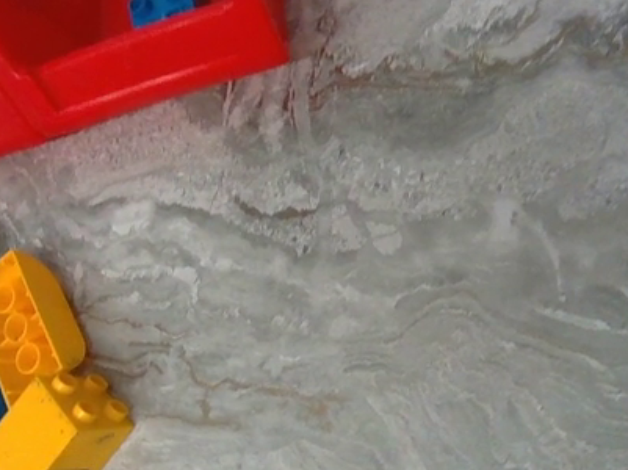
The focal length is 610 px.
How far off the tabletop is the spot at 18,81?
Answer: around 0.050 m
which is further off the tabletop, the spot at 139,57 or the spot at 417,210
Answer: the spot at 139,57
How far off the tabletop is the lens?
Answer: around 0.219 m
